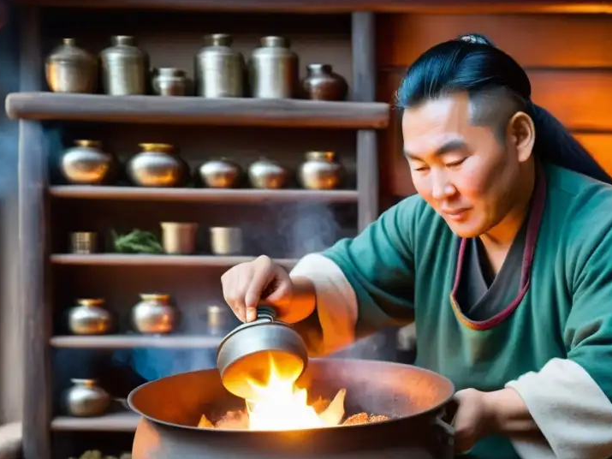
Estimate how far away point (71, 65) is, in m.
3.541
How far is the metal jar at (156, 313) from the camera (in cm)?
373.0
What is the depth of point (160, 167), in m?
3.645
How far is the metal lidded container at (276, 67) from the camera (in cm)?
360.5
